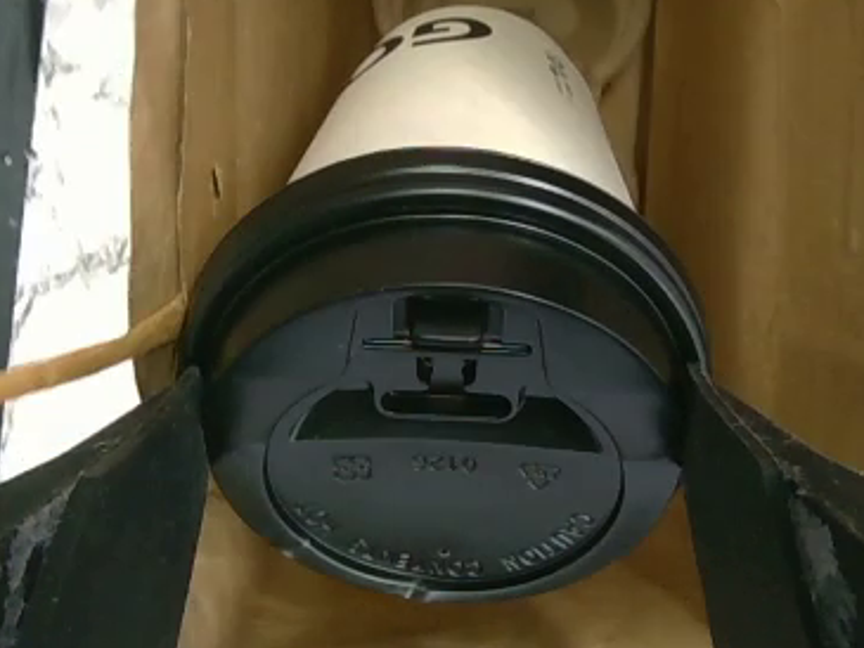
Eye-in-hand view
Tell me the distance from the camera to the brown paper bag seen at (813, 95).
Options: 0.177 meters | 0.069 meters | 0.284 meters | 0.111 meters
0.177 meters
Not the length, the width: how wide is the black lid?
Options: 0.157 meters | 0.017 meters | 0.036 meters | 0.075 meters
0.075 meters
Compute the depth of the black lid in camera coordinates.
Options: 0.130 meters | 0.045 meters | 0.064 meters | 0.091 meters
0.130 meters
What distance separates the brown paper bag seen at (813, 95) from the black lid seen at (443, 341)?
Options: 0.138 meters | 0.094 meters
0.094 meters
